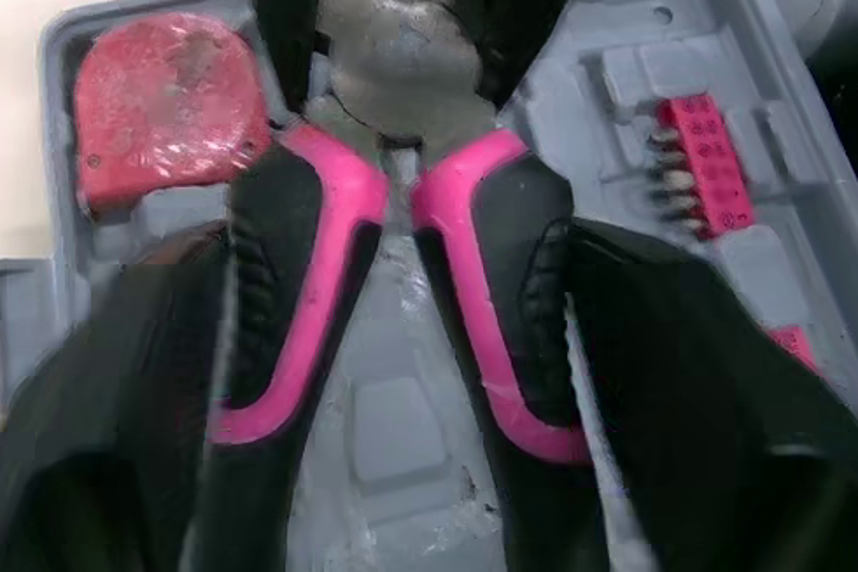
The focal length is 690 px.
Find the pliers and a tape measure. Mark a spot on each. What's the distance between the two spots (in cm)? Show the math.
Pliers: at (407, 62), depth ≈ 9.8 cm
Tape measure: at (168, 102), depth ≈ 22.0 cm
Offset in the image plane ≈ 6.4 cm
Depth offset = 22.0 - 9.8 = 12.2 cm
Straight-line distance = sqrt(offset in the image plane^2 + depth offset^2) = sqrt(6.4^2 + 12.2^2) = 13.8 cm
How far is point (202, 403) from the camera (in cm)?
8.4
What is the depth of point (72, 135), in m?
0.225
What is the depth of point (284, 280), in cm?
8.6
